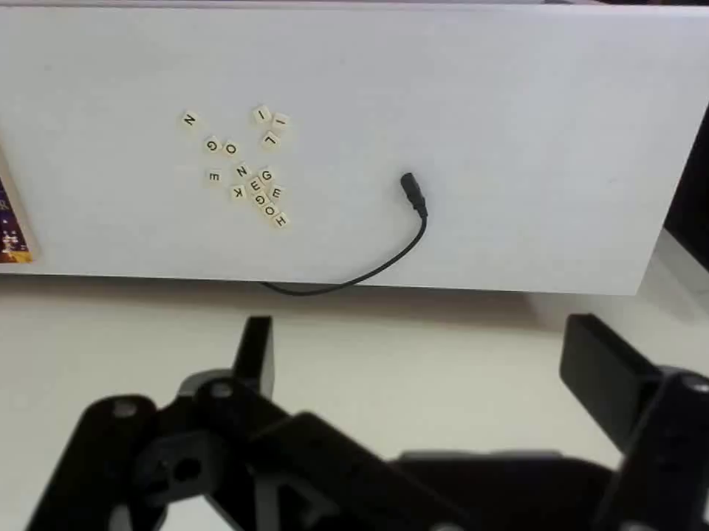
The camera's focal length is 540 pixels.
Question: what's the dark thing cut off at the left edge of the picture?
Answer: it looks like a dark purple printed book or box with some orange and gold on it.

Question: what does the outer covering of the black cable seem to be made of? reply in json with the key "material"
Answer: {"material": "plastic or rubber"}

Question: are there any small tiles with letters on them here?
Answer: yes, quite a few

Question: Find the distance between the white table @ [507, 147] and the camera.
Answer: 0.671 meters.

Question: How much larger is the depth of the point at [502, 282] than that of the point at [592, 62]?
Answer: 0.157 meters.

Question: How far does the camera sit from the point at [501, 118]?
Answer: 0.652 meters.

